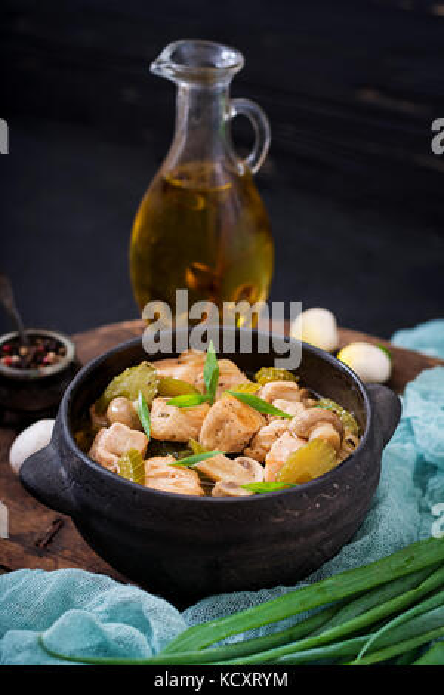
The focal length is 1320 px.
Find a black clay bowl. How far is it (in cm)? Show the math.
Pixel: (207, 524)
Edge pixels: (33, 494), (376, 482)
Size in the image = sqrt((376 - 33)^2 + (494 - 482)^2) = 343 px
Physical size: about 17.8 cm
Depth = focal length * physical size / size in the image = 1320 * 17.8 / 343 = 68.5 cm
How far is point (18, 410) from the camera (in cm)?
87.9
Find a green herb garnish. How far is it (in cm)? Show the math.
Pixel: (259, 404)
Edge pixels: (227, 391), (292, 419)
Size in the image = sqrt((292 - 227)^2 + (419 - 391)^2) = 71 px
Physical size: about 4.0 cm
Depth = focal length * physical size / size in the image = 1320 * 4.0 / 71 = 74.4 cm
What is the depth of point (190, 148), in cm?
92.7
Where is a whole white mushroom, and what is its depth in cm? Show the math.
Pixel: (30, 442)
Edge pixels: (11, 466), (51, 420)
Size in the image = sqrt((51 - 11)^2 + (466 - 420)^2) = 61 px
Physical size: about 3.8 cm
Depth = focal length * physical size / size in the image = 1320 * 3.8 / 61 = 82.2 cm
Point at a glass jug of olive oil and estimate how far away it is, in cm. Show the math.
Pixel: (204, 192)
Edge pixels: (202, 299), (207, 42)
Size in the image = sqrt((207 - 202)^2 + (299 - 42)^2) = 257 px
Physical size: about 18.1 cm
Depth = focal length * physical size / size in the image = 1320 * 18.1 / 257 = 93.0 cm
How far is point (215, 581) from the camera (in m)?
0.69
